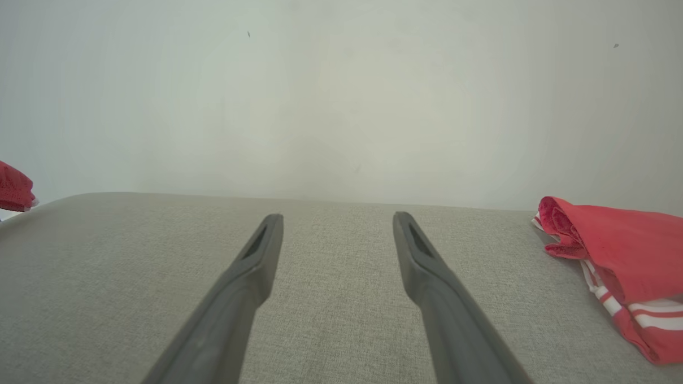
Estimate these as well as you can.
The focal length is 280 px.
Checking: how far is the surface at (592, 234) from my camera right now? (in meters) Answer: 0.22 meters.
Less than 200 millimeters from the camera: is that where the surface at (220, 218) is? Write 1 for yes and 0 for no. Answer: 0
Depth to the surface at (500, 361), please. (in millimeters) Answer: 51 millimeters.
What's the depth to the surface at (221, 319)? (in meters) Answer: 0.06 meters.
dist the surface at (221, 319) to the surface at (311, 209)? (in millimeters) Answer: 307 millimeters.
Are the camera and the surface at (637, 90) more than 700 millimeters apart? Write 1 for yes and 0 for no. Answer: 0
